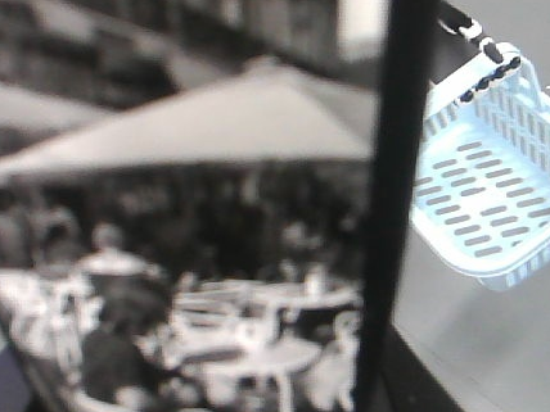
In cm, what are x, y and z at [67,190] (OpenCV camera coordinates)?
(-2.0, -0.1, 5.9)

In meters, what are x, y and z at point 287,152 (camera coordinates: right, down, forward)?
(0.001, -0.005, 0.060)

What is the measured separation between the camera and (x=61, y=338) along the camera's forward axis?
0.217 feet

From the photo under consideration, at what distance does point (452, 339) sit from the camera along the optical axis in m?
1.280

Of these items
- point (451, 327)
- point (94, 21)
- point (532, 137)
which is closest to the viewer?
point (94, 21)

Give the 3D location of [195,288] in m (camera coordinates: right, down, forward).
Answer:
(-0.008, 0.008, 0.065)

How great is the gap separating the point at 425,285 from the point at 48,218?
4.395 ft

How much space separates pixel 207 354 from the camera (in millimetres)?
67

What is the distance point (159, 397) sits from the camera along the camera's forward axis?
6.8 cm

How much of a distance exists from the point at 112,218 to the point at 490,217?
34.04 inches

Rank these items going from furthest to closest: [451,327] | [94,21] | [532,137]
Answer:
1. [451,327]
2. [532,137]
3. [94,21]

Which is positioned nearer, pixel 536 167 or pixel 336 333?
pixel 336 333

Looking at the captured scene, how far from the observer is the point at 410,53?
0.058 metres

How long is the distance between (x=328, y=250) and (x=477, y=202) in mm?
864

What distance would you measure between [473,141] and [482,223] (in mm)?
125

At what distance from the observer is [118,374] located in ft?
0.219

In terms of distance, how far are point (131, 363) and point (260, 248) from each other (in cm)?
1.8

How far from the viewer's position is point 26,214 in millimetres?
60

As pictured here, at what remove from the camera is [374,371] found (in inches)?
2.99

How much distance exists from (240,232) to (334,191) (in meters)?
0.010

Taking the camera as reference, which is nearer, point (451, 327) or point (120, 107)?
point (120, 107)

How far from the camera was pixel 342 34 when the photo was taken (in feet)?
0.184

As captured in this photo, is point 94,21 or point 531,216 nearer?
point 94,21
